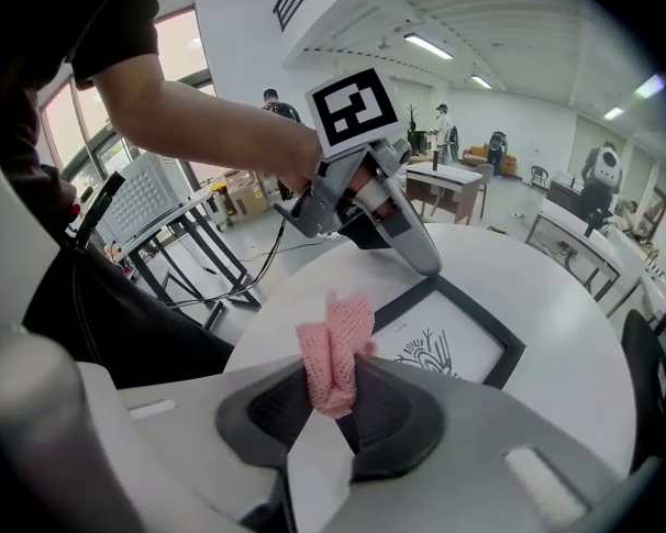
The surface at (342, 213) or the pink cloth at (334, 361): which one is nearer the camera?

The pink cloth at (334, 361)

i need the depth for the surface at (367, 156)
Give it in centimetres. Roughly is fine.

11cm

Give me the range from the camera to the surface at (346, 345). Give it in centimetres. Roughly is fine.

8cm

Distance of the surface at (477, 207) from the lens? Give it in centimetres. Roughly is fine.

218cm

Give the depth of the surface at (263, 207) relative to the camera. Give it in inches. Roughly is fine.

92in

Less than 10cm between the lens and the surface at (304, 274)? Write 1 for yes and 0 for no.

0

